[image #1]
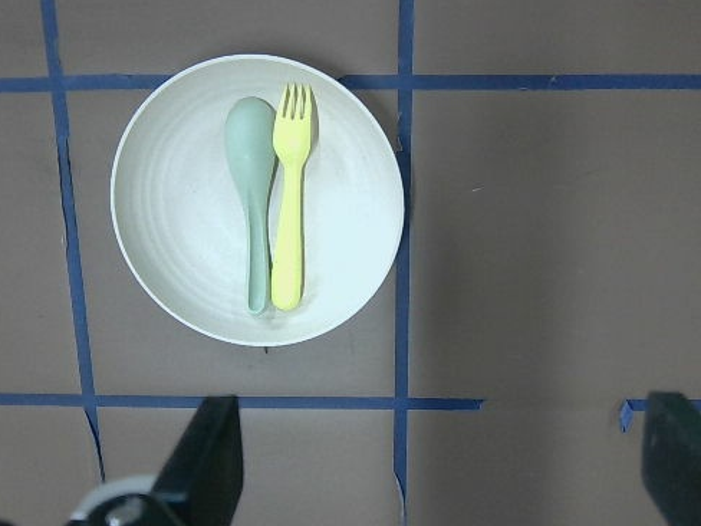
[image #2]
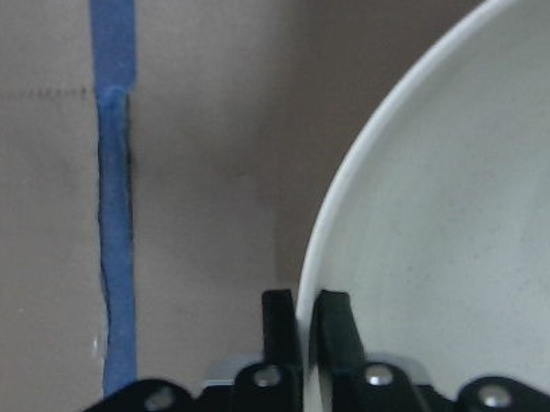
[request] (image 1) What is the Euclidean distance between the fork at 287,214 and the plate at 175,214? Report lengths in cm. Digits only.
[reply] 8.2
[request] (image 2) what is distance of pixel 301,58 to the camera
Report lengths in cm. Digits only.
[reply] 14.3
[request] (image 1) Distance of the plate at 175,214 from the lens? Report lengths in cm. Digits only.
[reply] 48.4
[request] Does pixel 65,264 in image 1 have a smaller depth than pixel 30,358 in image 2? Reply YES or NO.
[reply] NO
